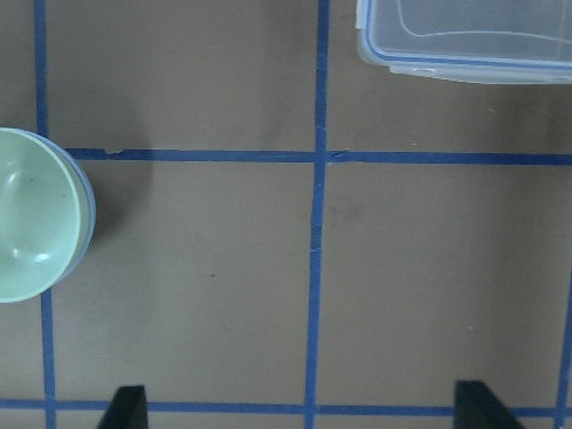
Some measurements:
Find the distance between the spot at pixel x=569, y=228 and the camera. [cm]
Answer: 50.2 centimetres
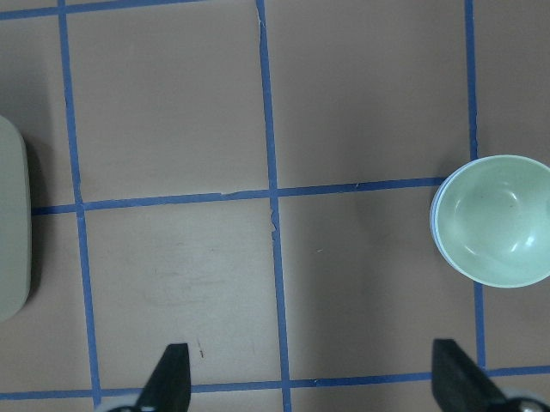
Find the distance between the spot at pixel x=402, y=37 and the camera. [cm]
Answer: 46.7 centimetres
